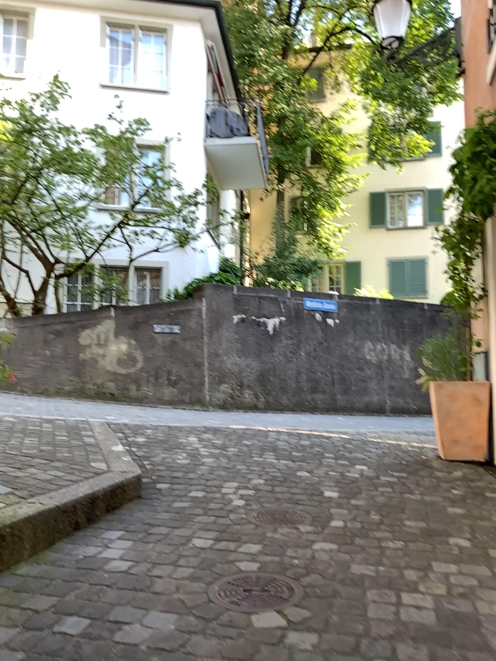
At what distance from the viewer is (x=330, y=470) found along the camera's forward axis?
3.53 m

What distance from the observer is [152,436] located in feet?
14.7

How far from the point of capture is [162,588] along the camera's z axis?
1.76 m

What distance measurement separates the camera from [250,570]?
1908mm

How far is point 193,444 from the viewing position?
4281 mm

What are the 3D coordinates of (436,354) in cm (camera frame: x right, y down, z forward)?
(159, 21, 465)

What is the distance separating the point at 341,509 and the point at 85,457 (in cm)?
144

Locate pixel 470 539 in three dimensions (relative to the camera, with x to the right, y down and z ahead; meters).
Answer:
(0.91, 0.87, 2.25)

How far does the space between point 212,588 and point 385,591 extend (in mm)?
549

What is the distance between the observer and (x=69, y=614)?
1.59m

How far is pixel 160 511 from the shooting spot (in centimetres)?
259

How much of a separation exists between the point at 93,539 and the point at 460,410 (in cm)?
314

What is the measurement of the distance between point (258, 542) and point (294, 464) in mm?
1484

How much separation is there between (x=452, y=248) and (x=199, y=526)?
130 inches

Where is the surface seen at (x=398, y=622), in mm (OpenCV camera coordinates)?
(415, 820, 1533)

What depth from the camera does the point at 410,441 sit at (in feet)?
16.0

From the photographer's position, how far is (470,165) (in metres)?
3.84
